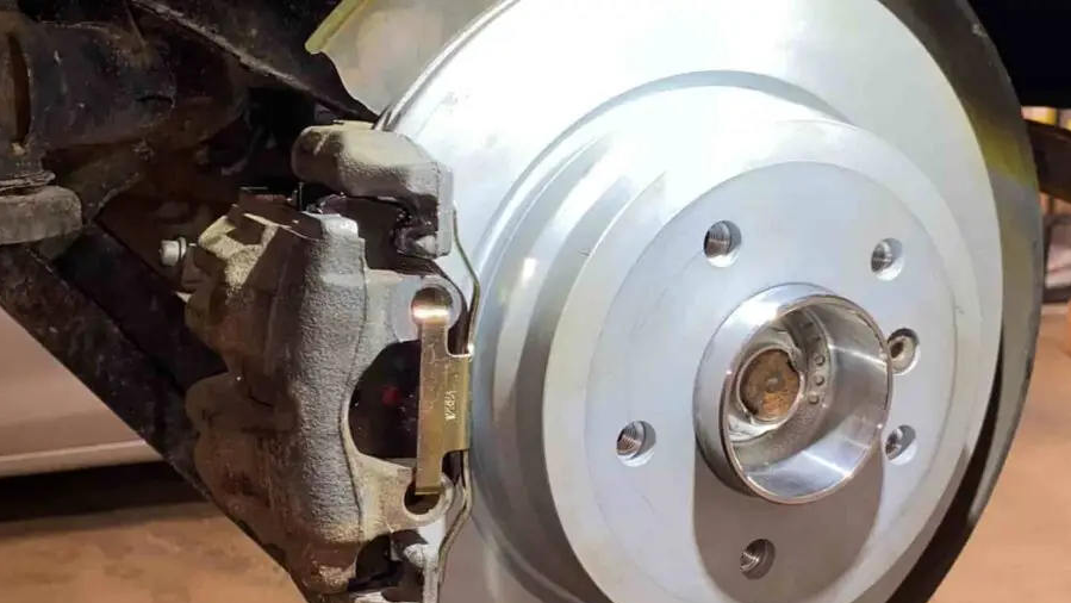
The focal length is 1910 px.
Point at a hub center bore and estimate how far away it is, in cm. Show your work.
Position in the image: (792, 395)
Opposite edges: (755, 495), (829, 294)
Span in the image = sqrt((829 - 755)^2 + (495 - 294)^2) = 214 px
Physical span: about 7.3 cm
Distance = focal length * physical span / span in the image = 1910 * 7.3 / 214 = 65.2 cm
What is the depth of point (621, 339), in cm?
60.2
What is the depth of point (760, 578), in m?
0.669
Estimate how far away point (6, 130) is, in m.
0.670
